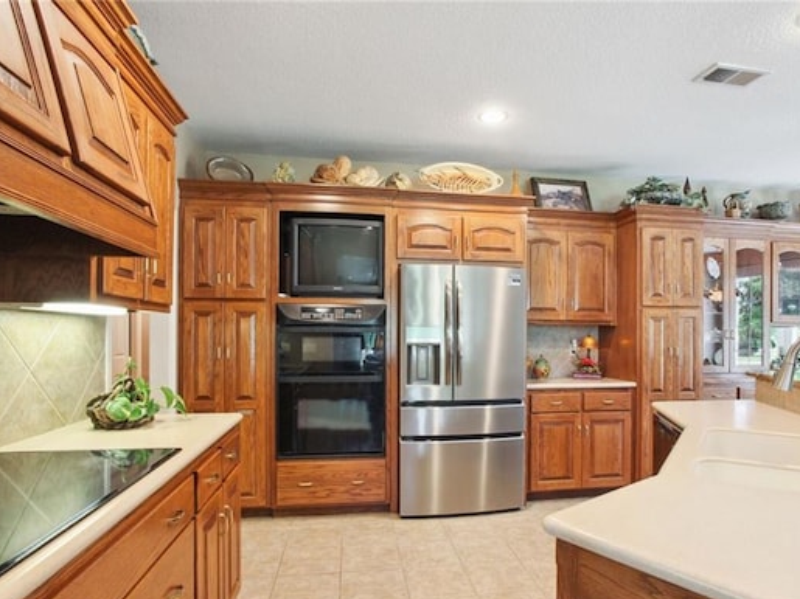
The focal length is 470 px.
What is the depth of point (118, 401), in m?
1.713
